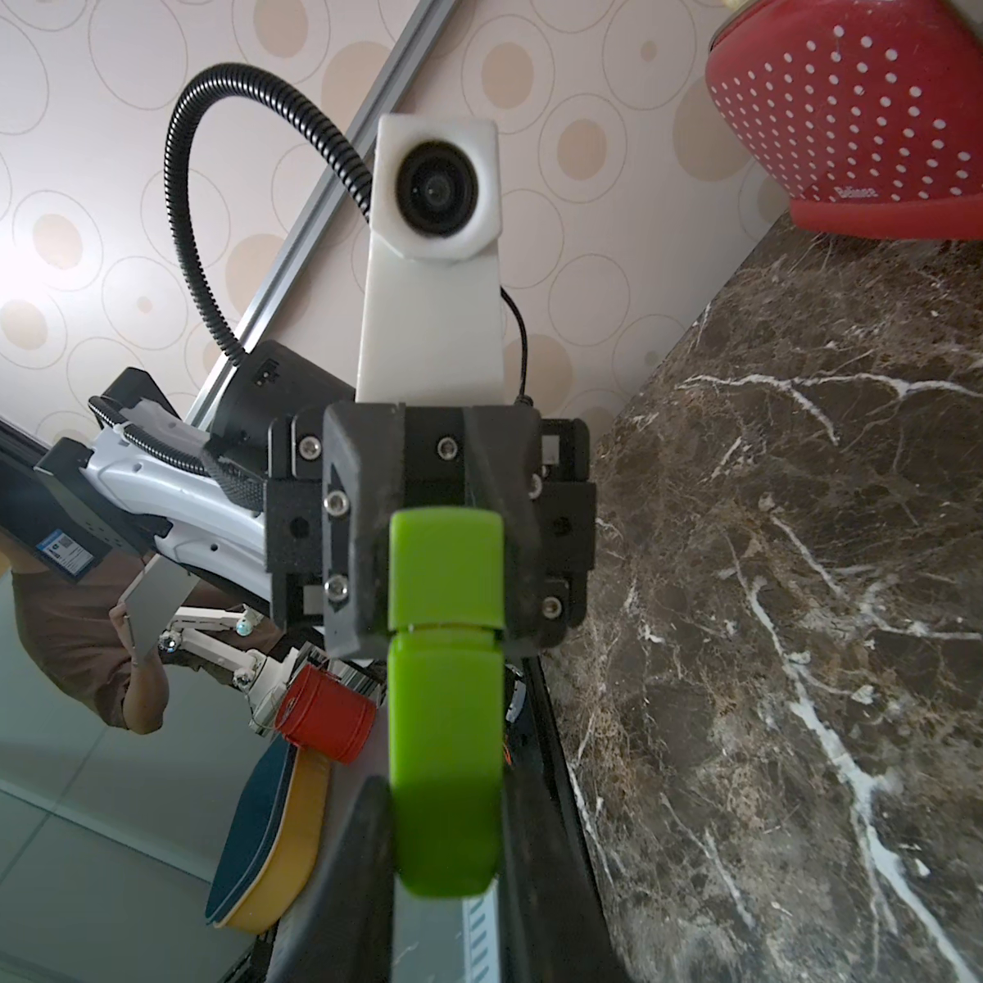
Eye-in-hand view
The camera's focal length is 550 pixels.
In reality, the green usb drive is 18 mm wide.
